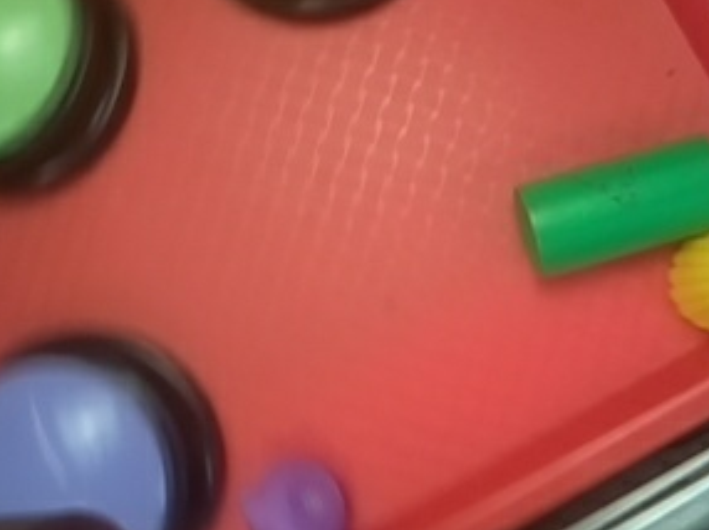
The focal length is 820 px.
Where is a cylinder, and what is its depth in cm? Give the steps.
Location: (611, 211)
Edges: (615, 161), (641, 252)
Span in pixels = √((641 − 615)² + (252 − 161)²) = 95 px
Physical span ≈ 2.9 cm
Distance = focal length × physical span / span in pixels = 820 × 2.9 / 95 = 25.0 cm
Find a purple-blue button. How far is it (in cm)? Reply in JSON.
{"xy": [60, 434], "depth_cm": 24.1}
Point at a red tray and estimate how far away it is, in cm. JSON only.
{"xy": [296, 214], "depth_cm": 27.3}
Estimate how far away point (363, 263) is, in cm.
27.2
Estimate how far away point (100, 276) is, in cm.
27.4
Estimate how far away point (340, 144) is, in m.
0.28
